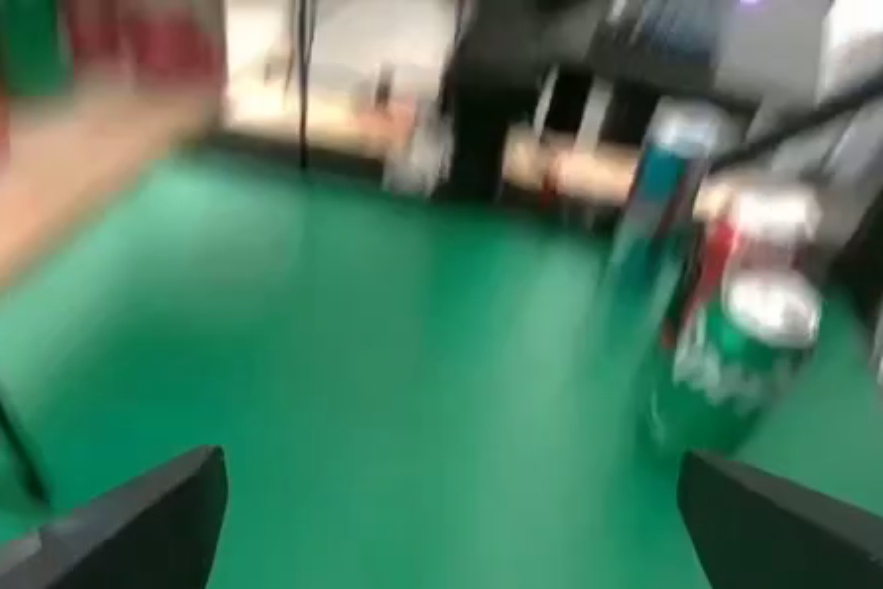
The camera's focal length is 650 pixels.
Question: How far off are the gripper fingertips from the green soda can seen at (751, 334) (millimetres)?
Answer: 294 mm

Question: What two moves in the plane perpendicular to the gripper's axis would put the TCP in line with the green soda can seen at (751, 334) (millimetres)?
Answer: right: 178 mm, down: 47 mm

